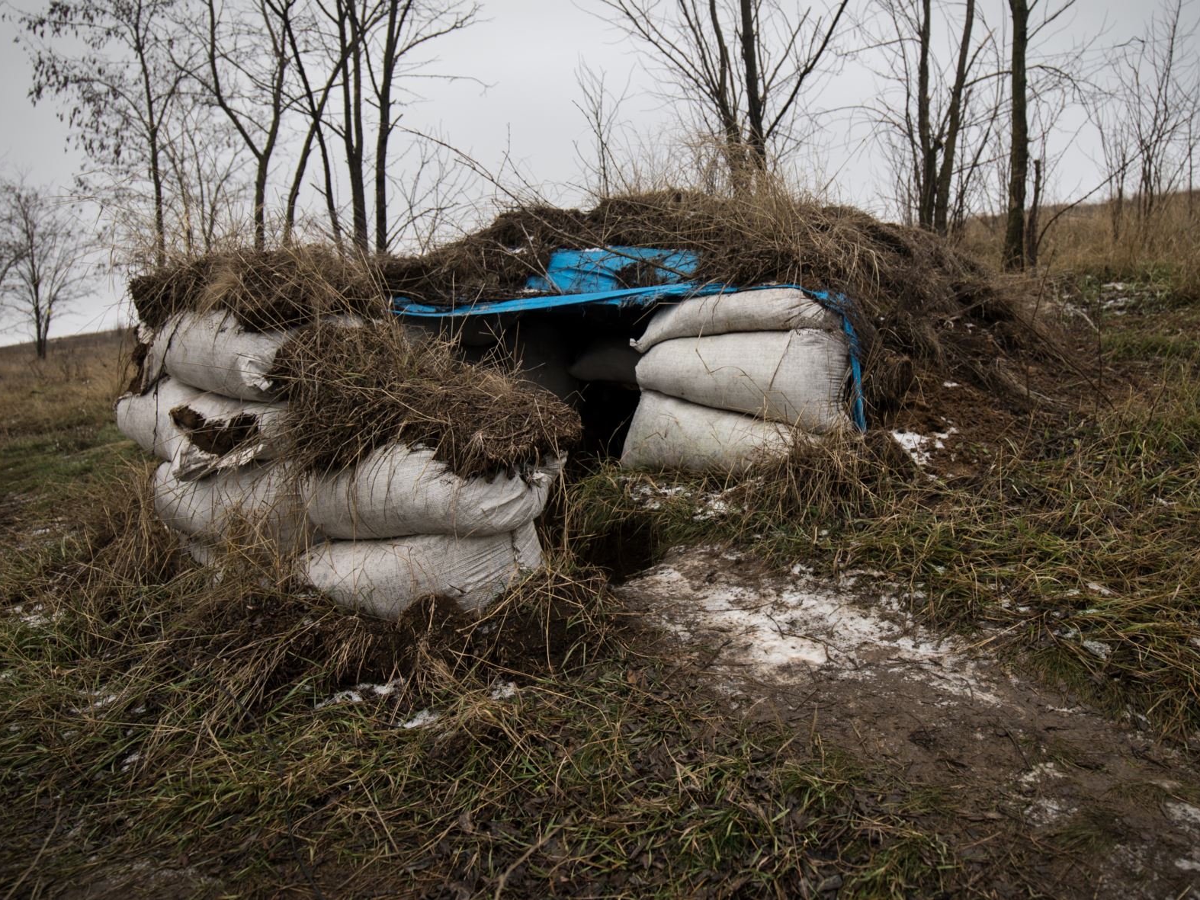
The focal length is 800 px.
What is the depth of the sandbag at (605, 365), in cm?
424.6
